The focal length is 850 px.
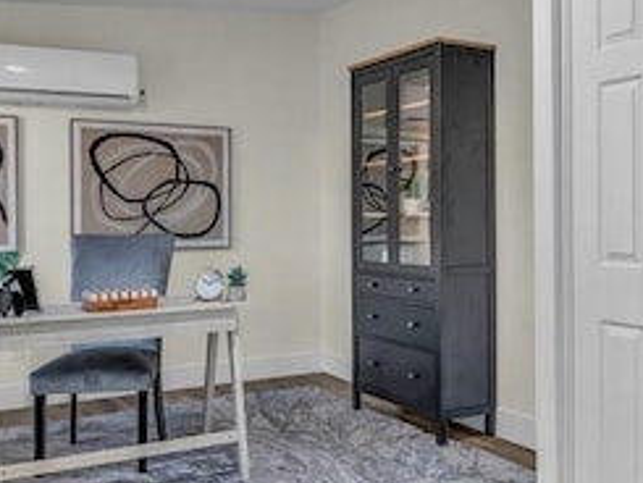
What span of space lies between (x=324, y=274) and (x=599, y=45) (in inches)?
143

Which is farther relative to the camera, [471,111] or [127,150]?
[127,150]

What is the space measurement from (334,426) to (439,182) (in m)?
1.44

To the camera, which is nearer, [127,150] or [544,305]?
[544,305]

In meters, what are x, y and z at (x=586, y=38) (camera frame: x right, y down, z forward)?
(0.87, -0.67, 2.72)

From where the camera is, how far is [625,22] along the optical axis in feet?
8.47

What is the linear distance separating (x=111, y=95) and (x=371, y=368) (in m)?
2.29

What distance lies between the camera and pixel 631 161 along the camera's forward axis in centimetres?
257

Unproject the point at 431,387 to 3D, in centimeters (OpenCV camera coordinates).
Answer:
(55, 72, 417)

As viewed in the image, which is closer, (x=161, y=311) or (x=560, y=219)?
(x=560, y=219)

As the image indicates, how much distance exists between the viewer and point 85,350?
410cm

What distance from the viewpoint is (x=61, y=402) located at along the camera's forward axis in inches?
208

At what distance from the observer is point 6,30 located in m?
5.31

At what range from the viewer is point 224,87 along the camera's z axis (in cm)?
580

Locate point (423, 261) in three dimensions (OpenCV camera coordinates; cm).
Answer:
(53, 10, 427)

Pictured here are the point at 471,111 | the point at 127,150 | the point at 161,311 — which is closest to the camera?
the point at 161,311

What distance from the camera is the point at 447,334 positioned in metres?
4.13

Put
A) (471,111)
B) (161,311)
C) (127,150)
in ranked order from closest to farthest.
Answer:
1. (161,311)
2. (471,111)
3. (127,150)

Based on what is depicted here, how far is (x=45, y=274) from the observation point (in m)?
5.38

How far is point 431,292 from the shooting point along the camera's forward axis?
164 inches

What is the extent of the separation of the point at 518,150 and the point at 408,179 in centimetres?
62

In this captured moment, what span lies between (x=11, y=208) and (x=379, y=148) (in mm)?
2262

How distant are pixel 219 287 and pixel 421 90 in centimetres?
146
